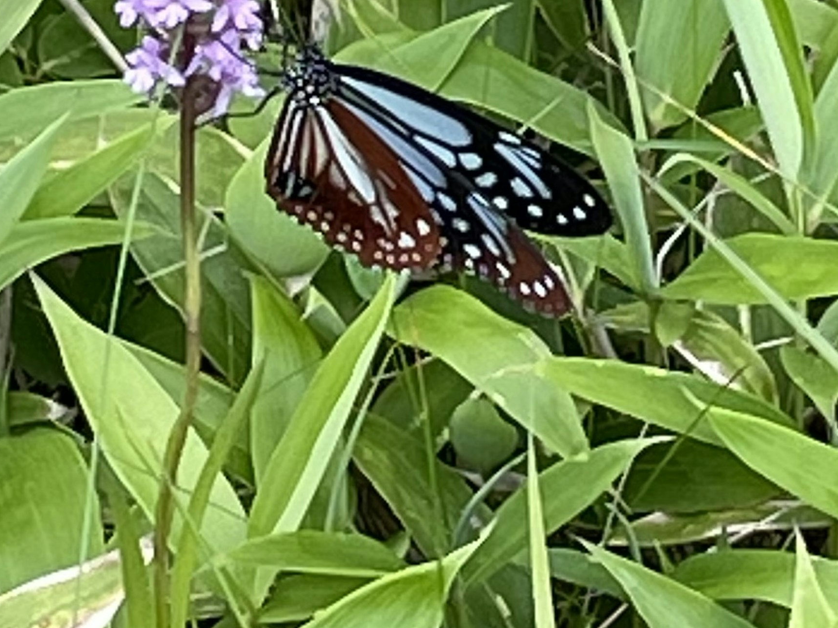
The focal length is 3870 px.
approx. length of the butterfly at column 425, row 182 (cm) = 6.4
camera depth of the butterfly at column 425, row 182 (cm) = 72.6
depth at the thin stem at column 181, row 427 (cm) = 63.8
